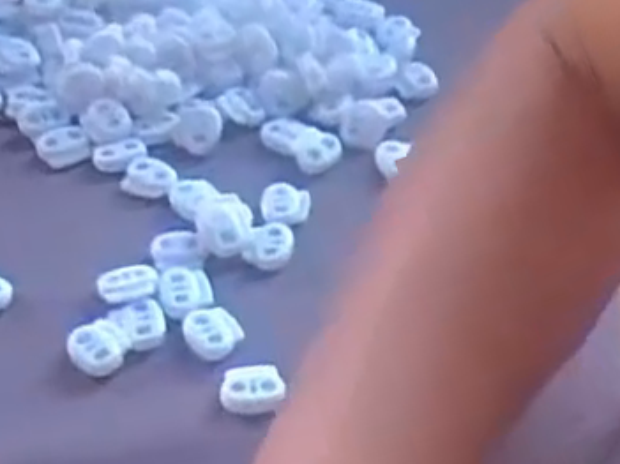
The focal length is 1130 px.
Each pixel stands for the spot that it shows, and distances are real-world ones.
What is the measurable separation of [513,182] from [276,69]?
22.0cm

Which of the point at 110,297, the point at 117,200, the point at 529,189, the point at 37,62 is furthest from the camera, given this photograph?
the point at 37,62

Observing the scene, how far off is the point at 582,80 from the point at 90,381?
196 mm

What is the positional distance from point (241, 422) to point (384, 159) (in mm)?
150

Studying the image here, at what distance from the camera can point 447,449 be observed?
0.281 m

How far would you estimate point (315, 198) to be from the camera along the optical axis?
1.513 feet

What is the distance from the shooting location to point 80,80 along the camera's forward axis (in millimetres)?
492

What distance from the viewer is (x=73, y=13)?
0.533 m

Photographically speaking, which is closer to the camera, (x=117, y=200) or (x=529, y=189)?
(x=529, y=189)

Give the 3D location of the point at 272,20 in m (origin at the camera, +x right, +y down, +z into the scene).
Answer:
(-0.017, -0.098, 0.524)

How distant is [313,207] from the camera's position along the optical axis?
1.496 feet

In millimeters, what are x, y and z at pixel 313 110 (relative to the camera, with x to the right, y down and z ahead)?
(2, -54, 501)

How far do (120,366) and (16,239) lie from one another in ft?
0.252

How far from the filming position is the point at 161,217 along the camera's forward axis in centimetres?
44.9

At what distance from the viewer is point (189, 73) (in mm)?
501

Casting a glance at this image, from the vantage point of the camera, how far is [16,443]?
376 mm

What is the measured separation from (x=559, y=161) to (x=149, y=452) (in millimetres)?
167

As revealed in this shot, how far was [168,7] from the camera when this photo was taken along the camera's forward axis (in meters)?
0.525

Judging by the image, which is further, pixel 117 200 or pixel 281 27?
pixel 281 27

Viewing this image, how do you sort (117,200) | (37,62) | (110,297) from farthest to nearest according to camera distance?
(37,62) → (117,200) → (110,297)

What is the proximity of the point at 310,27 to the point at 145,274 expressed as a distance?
0.163m

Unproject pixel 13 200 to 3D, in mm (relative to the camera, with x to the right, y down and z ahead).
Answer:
(-119, -13, 457)

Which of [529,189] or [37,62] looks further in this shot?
[37,62]
